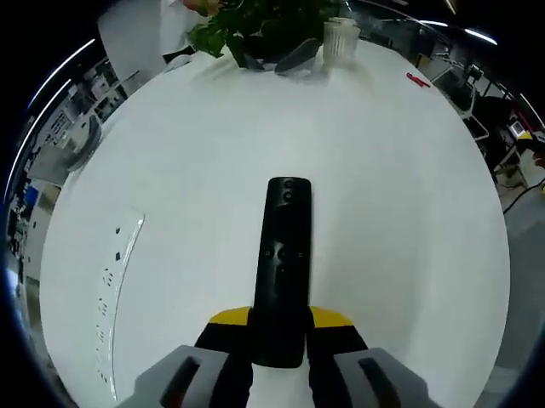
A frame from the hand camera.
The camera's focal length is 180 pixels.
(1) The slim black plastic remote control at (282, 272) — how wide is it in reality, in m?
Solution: 0.036 meters
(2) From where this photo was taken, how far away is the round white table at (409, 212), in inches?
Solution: 6.0 inches
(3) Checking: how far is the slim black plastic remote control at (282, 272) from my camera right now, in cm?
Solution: 11.7 centimeters
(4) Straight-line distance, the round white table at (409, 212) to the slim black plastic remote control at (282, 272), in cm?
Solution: 14.3 centimeters
